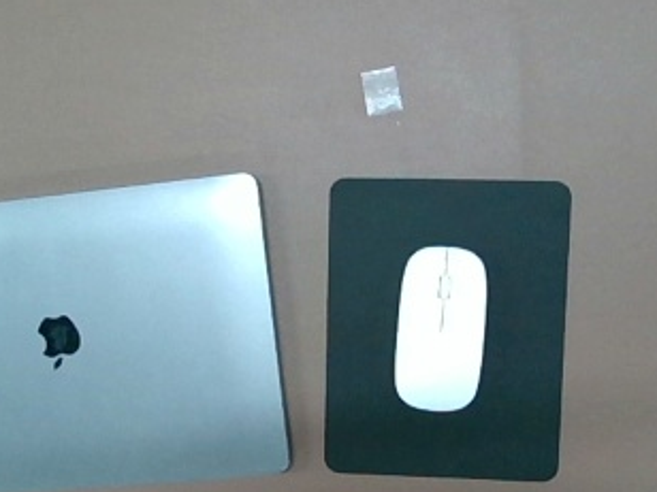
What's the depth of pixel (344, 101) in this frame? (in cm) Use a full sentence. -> The camera sees pixel (344, 101) at a depth of 56.8 cm.
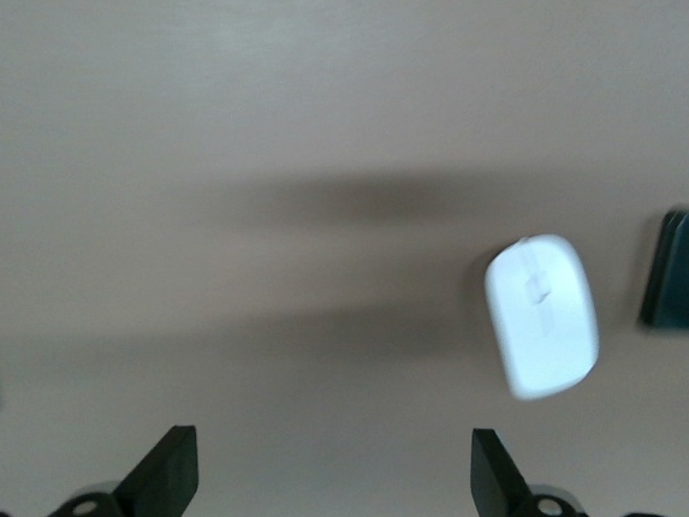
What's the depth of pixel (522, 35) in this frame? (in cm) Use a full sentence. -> The camera sees pixel (522, 35) at a depth of 25.5 cm.
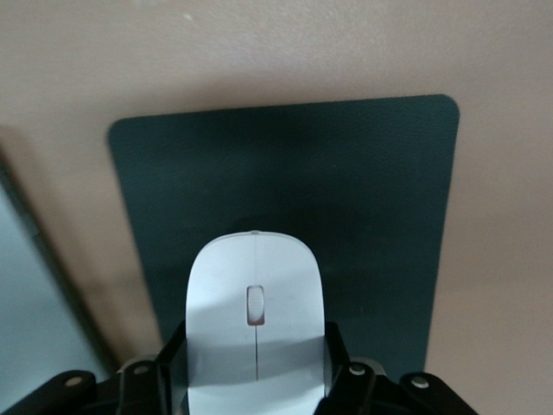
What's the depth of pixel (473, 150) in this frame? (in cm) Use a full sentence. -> The camera sees pixel (473, 150) at a depth of 16.3 cm.
